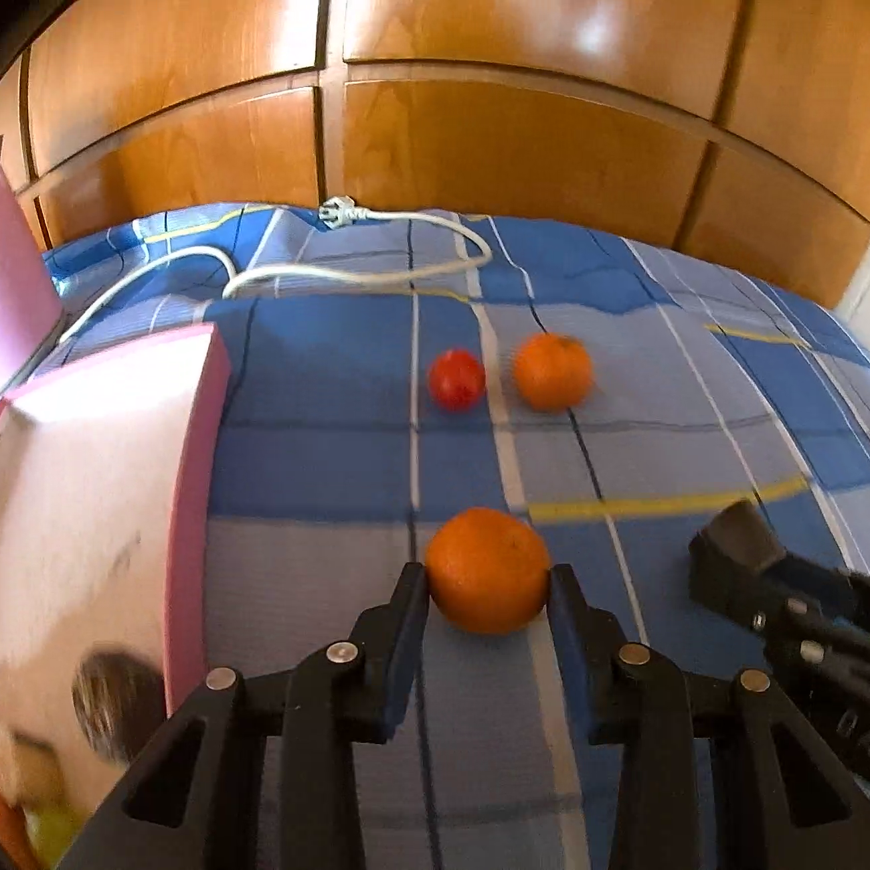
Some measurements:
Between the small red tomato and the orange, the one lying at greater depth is the small red tomato.
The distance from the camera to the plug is thirty centimetres.
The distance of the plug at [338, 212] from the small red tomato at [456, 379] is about twenty-six centimetres.
